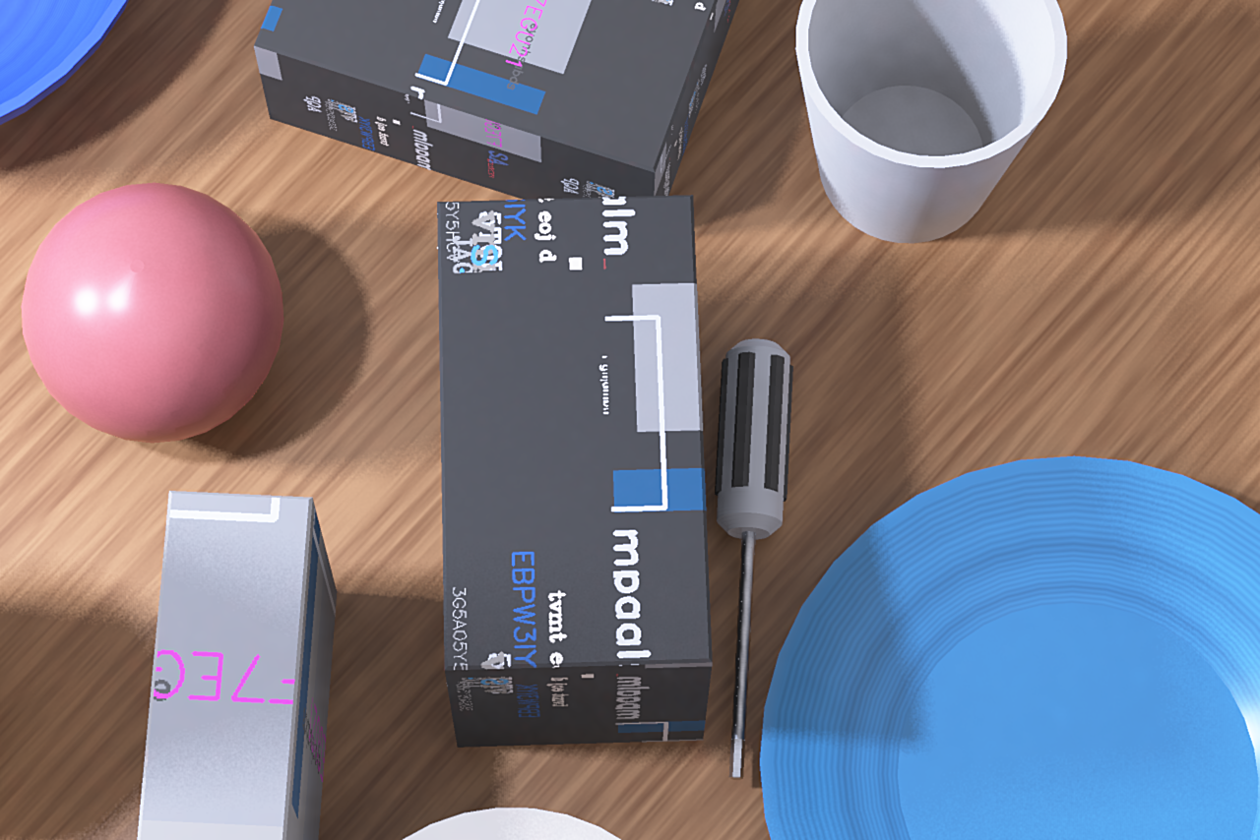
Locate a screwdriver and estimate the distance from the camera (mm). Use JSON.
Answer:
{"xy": [751, 483], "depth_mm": 912}

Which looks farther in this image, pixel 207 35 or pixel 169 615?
pixel 207 35

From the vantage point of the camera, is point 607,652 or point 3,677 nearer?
point 607,652

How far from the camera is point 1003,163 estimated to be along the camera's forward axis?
89.8cm

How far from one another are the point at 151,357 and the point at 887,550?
7.63 inches

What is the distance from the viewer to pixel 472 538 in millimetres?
841

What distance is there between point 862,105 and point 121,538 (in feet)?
0.758

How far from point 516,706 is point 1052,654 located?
0.144 m

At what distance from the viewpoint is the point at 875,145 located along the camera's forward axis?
878 millimetres

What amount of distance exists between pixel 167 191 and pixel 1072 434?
245 millimetres

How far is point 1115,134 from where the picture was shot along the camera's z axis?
3.160ft

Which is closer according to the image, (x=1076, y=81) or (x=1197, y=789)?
(x=1197, y=789)

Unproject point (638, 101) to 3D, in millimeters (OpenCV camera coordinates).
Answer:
(2, -82, 911)

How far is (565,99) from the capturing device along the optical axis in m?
0.911

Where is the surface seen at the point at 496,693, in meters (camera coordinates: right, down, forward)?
(-0.032, 0.066, 0.855)

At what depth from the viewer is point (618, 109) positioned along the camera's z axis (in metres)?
0.911

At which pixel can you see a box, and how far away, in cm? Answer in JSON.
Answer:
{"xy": [572, 471], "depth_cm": 84.7}

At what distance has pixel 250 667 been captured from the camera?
32.55 inches

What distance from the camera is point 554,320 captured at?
0.859 m
